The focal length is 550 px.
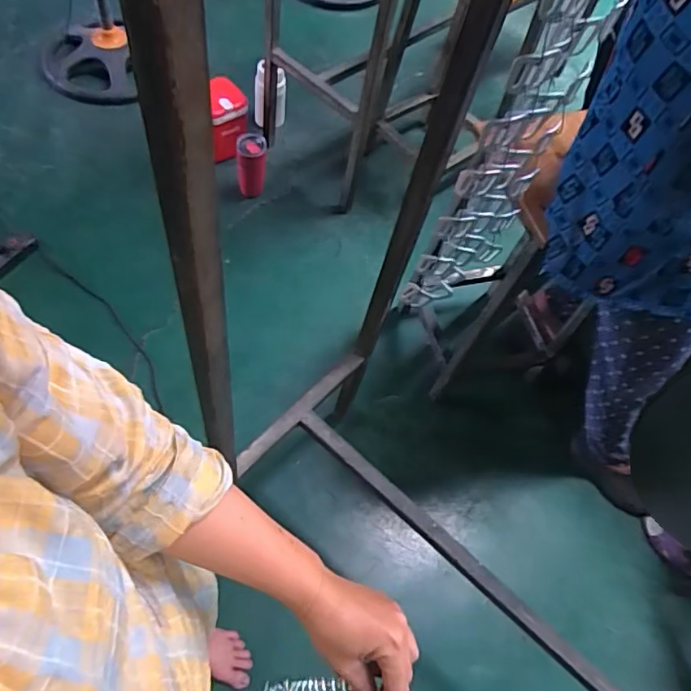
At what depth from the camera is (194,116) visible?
0.305m

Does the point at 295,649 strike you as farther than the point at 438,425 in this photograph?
No

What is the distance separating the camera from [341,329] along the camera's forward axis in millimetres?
1517

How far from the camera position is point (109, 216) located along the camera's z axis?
65.21 inches

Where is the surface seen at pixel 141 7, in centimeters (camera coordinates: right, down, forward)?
(-9.6, -15.8, 25.2)

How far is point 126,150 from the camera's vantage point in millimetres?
1655

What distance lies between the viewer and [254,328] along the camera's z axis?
58.30 inches

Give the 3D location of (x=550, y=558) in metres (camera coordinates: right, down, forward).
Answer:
(0.466, 0.489, 1.291)

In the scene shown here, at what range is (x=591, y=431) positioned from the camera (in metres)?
1.250

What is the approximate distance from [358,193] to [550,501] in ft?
3.636

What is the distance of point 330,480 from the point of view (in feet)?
4.211

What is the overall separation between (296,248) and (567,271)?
869 millimetres

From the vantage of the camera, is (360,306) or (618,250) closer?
(618,250)

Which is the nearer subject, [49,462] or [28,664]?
[28,664]

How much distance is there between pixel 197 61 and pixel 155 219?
145.9 centimetres

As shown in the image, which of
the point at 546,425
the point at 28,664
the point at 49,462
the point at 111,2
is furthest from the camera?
the point at 111,2

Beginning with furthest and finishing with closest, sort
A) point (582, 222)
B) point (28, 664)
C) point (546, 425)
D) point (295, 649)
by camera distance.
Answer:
point (546, 425)
point (295, 649)
point (582, 222)
point (28, 664)

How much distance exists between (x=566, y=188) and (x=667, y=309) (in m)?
0.256

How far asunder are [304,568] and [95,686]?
0.231 m

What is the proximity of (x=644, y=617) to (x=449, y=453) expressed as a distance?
53.5 cm

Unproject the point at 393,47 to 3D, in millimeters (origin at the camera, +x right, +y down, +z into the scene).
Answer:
(130, -834, 1574)

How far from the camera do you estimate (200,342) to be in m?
0.502

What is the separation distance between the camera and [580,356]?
4.987ft
